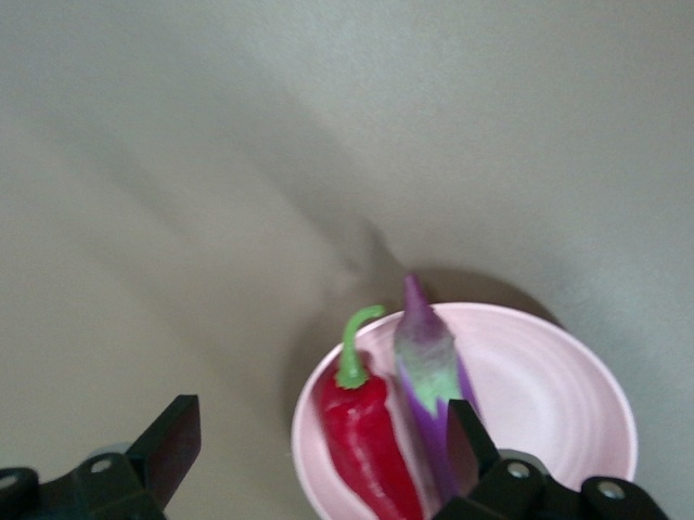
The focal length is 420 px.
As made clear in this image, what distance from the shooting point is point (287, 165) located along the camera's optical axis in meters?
0.248

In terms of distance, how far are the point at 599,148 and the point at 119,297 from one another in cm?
31.1

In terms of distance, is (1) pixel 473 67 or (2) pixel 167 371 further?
(2) pixel 167 371

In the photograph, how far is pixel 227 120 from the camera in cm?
24.6

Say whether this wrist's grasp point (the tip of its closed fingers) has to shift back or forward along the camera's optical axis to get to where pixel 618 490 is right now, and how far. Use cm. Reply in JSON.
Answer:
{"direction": "back", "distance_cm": 7.0}

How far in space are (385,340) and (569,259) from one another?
0.379 ft

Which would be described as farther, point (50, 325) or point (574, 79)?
point (50, 325)

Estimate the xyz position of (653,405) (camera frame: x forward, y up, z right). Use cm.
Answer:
(25.6, -8.7, 18.6)

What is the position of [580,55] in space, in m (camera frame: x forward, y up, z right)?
(0.212, 0.106, 0.117)

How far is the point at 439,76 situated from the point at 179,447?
0.210 m

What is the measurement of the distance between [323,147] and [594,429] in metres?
0.231

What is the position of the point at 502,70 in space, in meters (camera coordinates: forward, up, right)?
(0.219, 0.102, 0.080)

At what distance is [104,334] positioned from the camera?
298mm

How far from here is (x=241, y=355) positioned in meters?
0.288

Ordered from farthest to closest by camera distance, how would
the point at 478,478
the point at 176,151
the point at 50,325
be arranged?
the point at 50,325 > the point at 176,151 > the point at 478,478

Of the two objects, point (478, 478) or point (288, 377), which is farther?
point (288, 377)

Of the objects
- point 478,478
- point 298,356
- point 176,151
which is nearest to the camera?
point 478,478

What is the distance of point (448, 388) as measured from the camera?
8.24 inches

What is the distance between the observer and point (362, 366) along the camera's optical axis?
0.243 meters

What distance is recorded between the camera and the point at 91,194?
0.888ft

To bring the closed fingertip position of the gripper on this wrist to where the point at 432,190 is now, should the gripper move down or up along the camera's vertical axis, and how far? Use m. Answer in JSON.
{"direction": "up", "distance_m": 0.105}

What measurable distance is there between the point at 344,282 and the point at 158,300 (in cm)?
12.9

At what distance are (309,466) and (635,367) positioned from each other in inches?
8.37

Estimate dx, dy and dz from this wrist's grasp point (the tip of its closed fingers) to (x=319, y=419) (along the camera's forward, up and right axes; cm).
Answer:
(10.6, -3.8, -1.0)

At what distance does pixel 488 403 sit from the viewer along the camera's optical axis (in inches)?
10.32

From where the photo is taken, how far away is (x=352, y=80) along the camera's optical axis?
0.756 feet

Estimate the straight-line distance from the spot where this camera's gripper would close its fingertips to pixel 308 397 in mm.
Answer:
98
